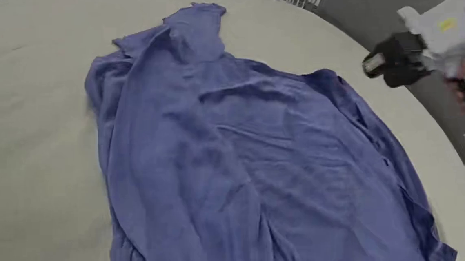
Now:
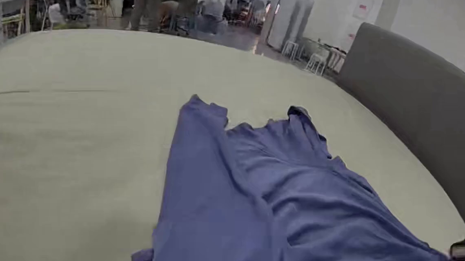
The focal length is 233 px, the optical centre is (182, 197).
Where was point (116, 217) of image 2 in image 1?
[39, 180]
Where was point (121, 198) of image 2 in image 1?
[45, 156]
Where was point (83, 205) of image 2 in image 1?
[4, 174]
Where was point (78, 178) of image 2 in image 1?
[1, 142]
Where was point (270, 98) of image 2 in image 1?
[241, 24]
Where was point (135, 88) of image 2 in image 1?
[78, 31]
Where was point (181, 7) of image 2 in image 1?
out of view
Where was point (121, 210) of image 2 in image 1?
[45, 170]
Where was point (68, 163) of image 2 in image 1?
out of view
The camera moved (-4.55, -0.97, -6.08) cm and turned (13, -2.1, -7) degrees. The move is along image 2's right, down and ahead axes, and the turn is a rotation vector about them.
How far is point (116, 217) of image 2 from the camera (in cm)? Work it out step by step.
In image 1: (39, 180)
Lens distortion: too large to triangulate
Depth by eye ≈ 23.9 cm
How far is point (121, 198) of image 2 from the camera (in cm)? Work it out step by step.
In image 1: (45, 156)
Lens distortion: too large to triangulate
Depth by eye ≈ 25.6 cm
